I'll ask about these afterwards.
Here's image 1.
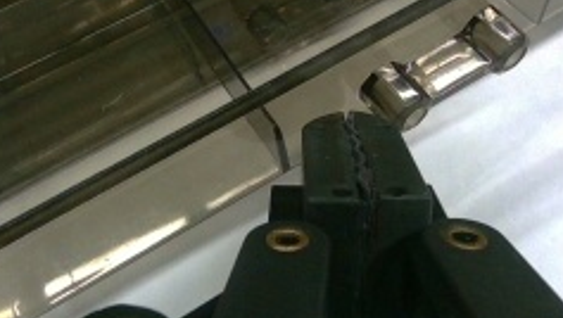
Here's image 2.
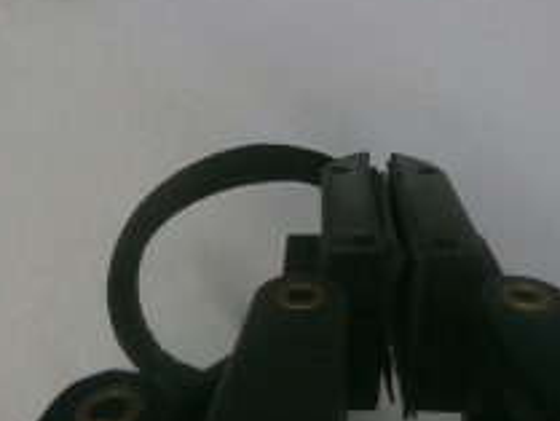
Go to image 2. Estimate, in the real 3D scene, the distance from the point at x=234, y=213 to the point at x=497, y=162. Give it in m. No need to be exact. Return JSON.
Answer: {"result_m": 0.08}
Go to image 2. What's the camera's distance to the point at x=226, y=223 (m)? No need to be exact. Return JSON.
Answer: {"result_m": 0.16}
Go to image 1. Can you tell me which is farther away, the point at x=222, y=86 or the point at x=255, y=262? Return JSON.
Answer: {"result": "point at x=222, y=86"}
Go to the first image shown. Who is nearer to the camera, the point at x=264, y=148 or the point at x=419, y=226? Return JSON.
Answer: {"result": "point at x=419, y=226"}
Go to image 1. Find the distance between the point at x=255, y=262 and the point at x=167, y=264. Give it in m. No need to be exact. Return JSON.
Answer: {"result_m": 0.08}
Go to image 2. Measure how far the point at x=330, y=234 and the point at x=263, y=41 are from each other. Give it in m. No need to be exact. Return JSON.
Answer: {"result_m": 0.12}
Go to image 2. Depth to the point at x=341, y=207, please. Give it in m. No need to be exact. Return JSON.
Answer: {"result_m": 0.08}
